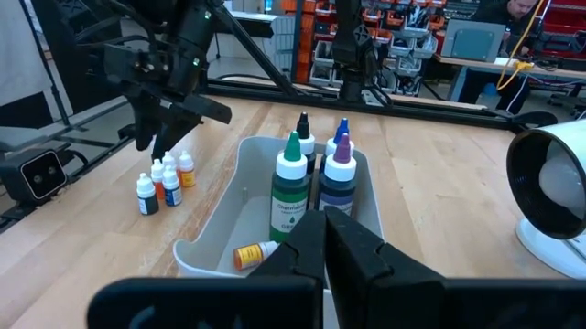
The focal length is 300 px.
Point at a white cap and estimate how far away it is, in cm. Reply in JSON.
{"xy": [145, 186], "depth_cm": 31.4}
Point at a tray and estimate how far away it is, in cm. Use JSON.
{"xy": [236, 224], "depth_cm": 32.3}
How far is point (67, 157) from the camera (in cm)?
37.3
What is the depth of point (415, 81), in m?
2.203
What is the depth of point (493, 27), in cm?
192.3
